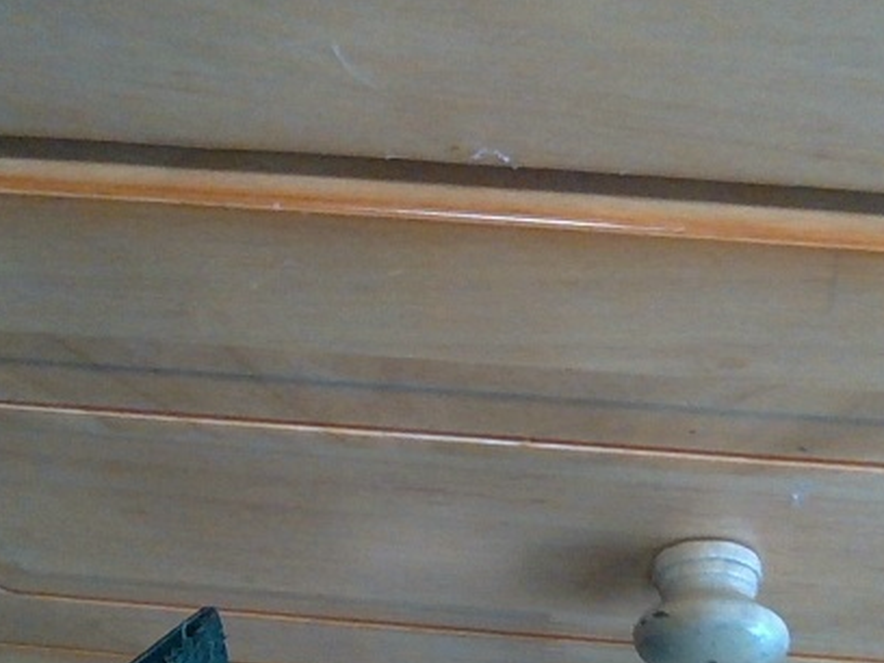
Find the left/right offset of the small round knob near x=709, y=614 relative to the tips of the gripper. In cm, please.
right: 2.5 cm
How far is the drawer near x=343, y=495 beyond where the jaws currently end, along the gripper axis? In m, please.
0.040 m
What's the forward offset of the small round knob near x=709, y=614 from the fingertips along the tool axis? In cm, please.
2.4 cm
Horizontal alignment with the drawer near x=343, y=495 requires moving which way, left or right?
left
